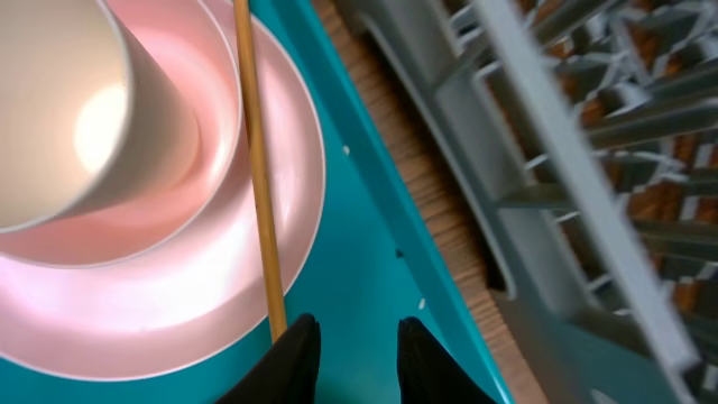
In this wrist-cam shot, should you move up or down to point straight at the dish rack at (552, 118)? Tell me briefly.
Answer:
Needs to go up.
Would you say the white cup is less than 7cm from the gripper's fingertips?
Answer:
no
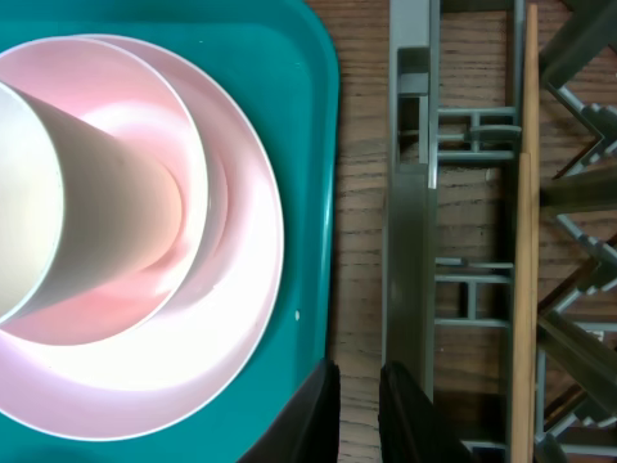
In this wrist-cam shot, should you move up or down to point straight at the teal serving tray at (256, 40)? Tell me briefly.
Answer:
Needs to go up.
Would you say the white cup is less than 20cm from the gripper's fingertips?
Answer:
yes
